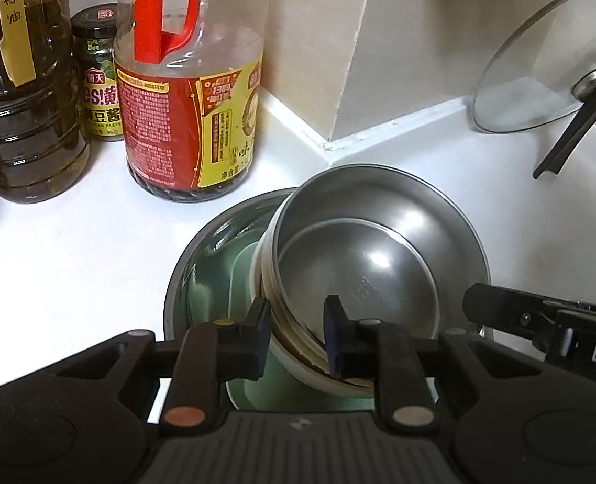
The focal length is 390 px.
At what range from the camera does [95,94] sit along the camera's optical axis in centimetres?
30.0

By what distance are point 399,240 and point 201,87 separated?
6.09 inches

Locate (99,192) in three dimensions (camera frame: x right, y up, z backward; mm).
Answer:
(-174, 41, -310)

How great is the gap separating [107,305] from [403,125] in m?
0.29

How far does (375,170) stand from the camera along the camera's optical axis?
0.20 m

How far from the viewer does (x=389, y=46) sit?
0.848 feet

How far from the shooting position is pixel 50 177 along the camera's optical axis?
28.3 centimetres

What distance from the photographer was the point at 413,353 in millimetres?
85

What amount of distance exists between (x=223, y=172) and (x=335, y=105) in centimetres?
10.1

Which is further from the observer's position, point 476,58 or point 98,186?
point 476,58

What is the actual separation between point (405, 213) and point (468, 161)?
0.27 meters

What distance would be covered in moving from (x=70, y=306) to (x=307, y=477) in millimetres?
253

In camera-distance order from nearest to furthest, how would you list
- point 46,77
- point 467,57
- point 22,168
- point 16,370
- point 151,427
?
1. point 151,427
2. point 16,370
3. point 46,77
4. point 22,168
5. point 467,57

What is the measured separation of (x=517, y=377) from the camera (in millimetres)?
72

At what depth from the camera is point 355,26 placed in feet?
0.75

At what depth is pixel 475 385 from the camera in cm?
6.7

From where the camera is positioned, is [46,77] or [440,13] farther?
[440,13]

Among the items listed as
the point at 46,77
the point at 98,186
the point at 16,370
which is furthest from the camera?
the point at 98,186

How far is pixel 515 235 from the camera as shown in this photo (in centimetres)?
36.4

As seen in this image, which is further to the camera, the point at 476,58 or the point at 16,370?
the point at 476,58

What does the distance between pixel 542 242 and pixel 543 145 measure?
228mm

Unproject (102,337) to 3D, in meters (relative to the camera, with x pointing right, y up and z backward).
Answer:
(-0.131, -0.066, -0.235)

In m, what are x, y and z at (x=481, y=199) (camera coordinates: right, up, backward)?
(0.199, 0.044, -0.390)
